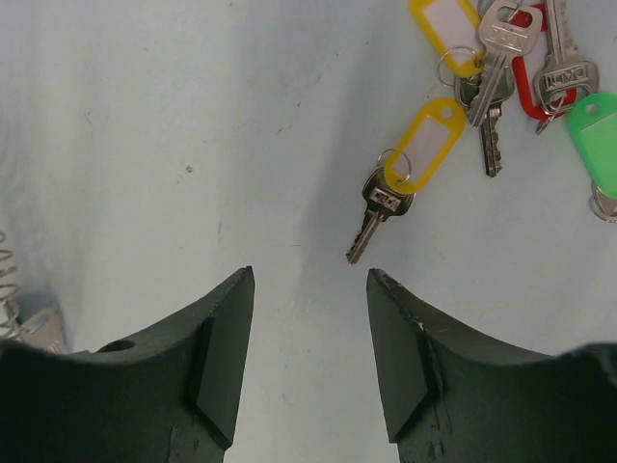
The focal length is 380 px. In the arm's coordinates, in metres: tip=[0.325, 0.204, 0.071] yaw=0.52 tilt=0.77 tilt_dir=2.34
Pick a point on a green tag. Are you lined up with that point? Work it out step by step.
Green tag: pixel (592, 122)
Where the gripper would land if it went straight down: (335, 250)
Offset right in the image ≈ 0.114 m
Offset up in the image ≈ 0.062 m
Image right, in the arm's axes = (cos(yaw), sin(yaw)) = (cos(0.52), sin(0.52)) = (0.868, 0.497)
Image up, in the arm's axes = (-sin(yaw), cos(yaw)) = (-0.497, 0.868)
Move = offset right × image right + offset up × image up = 0.114 × (0.868, 0.497) + 0.062 × (-0.497, 0.868) = (0.068, 0.110) m
Goal = tip + move = (0.325, 0.204) + (0.068, 0.110) = (0.393, 0.314) m
Length of the move = √(0.068² + 0.110²) = 0.129 m
Lined up (within 0.02 m)? 0.129 ≥ 0.02, so no
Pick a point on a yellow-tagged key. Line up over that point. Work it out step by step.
Yellow-tagged key: pixel (440, 124)
Where the gripper would land if it went straight down: (335, 250)
Offset right in the image ≈ 0.052 m
Offset up in the image ≈ 0.064 m
Image right, in the arm's axes = (cos(yaw), sin(yaw)) = (cos(0.52), sin(0.52)) = (0.868, 0.497)
Image up, in the arm's axes = (-sin(yaw), cos(yaw)) = (-0.497, 0.868)
Move = offset right × image right + offset up × image up = 0.052 × (0.868, 0.497) + 0.064 × (-0.497, 0.868) = (0.013, 0.081) m
Goal = tip + move = (0.325, 0.204) + (0.013, 0.081) = (0.338, 0.285) m
Length of the move = √(0.013² + 0.081²) = 0.082 m
Already lined up (within 0.02 m)? 0.082 ≥ 0.02, so no
